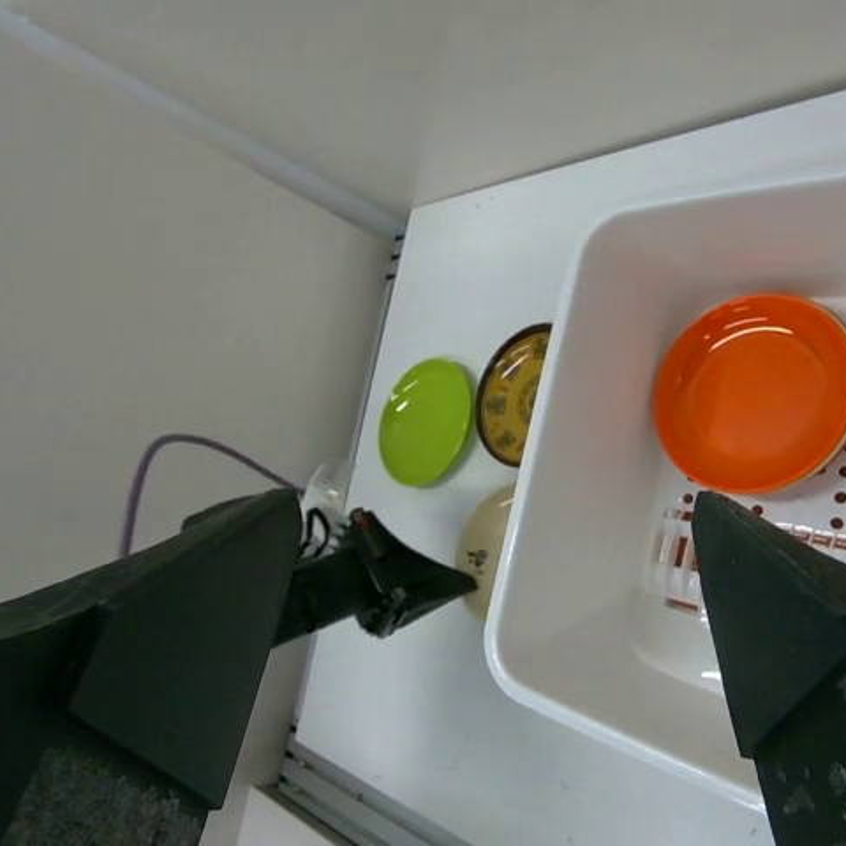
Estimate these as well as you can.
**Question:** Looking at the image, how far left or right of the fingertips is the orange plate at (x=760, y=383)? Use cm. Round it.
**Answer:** right: 18

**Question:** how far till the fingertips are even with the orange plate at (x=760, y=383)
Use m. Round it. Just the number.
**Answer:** 0.27

